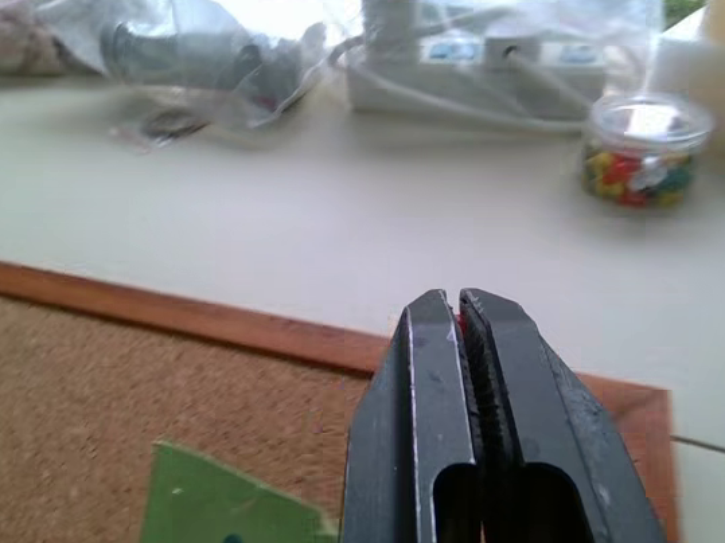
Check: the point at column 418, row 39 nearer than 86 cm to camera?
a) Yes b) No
a
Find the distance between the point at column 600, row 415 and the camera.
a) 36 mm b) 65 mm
b
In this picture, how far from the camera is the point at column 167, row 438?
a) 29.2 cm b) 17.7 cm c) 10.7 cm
b
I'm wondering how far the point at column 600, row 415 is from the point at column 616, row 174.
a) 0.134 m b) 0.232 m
b
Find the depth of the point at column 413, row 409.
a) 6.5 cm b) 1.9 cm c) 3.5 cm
a
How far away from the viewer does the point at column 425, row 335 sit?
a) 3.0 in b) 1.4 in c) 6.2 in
a
